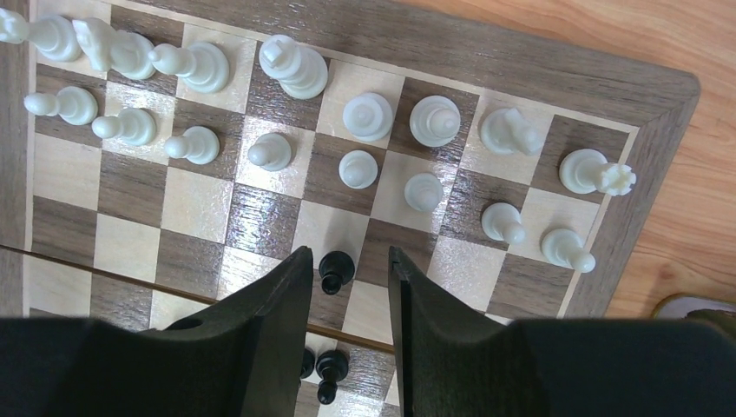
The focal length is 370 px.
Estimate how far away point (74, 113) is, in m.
0.15
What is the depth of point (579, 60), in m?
0.14
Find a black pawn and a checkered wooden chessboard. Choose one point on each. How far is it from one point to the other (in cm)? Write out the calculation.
Black pawn: at (336, 264), depth ≈ 16.1 cm
Checkered wooden chessboard: at (161, 221), depth ≈ 17.0 cm
Gap across the image ≈ 8.3 cm
Depth gap = 17.0 - 16.1 = 0.9 cm
Straight-line distance = sqrt(gap across the image^2 + depth gap^2) = sqrt(8.3^2 + 0.9^2) = 8.3 cm
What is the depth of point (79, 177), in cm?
16.8
